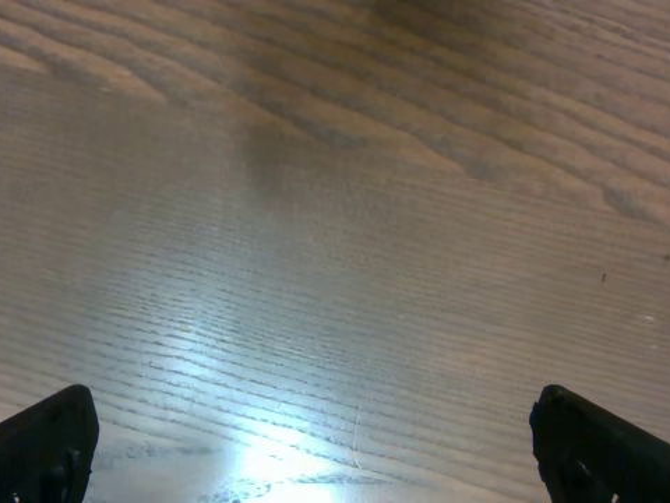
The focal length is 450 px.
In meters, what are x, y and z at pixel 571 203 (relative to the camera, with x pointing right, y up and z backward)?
(0.130, 0.026, -0.255)

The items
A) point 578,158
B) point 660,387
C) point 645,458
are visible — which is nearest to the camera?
point 645,458

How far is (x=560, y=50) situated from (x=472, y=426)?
0.698 ft

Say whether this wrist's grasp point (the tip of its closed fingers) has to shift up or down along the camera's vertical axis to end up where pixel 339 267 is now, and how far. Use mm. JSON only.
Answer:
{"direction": "up", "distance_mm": 25}

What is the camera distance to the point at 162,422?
9.82 inches

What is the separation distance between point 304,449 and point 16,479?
20.9 centimetres

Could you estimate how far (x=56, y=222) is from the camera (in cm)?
23.0

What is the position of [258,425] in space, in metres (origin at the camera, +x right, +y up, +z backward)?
(-0.043, -0.099, -0.255)

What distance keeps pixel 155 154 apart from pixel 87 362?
0.120 m

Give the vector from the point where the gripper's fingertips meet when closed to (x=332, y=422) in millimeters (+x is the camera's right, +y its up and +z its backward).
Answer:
(5, -64, -164)

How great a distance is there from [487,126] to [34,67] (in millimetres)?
237

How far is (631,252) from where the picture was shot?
10.33 inches

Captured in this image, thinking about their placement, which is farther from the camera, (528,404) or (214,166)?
(528,404)

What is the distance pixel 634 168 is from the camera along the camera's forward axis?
256mm

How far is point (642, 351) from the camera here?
0.889ft

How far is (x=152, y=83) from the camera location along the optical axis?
0.227m

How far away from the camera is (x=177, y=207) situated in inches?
9.27

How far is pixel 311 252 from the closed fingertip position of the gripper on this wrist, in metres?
0.154

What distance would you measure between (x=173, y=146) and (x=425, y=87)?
13.5 centimetres

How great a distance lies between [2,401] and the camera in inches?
9.42

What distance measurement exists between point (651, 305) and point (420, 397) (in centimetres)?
14.2

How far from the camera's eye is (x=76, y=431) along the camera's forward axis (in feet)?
0.279

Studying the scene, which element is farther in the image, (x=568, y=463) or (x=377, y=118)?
(x=377, y=118)

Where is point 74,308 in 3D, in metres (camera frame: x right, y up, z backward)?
(-0.141, -0.031, -0.237)

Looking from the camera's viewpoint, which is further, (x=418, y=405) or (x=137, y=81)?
(x=418, y=405)

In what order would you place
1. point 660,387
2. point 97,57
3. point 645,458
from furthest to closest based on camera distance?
point 660,387, point 97,57, point 645,458

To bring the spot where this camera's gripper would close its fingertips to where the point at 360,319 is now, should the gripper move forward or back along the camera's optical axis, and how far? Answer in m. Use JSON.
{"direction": "forward", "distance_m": 0.158}
